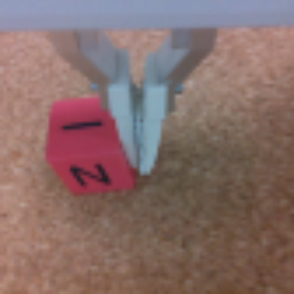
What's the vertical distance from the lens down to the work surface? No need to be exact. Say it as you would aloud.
seventeen centimetres
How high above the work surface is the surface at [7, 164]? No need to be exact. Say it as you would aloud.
zero centimetres
